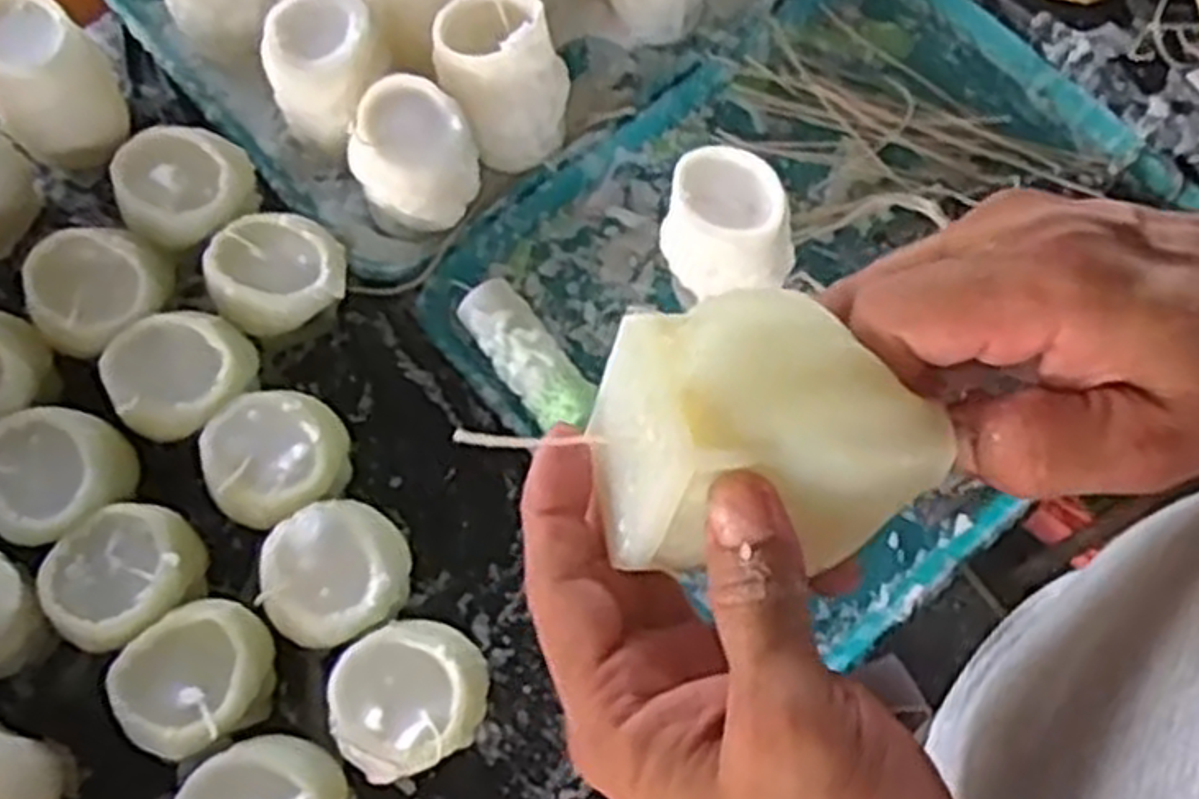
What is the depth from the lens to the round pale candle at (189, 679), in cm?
59.1
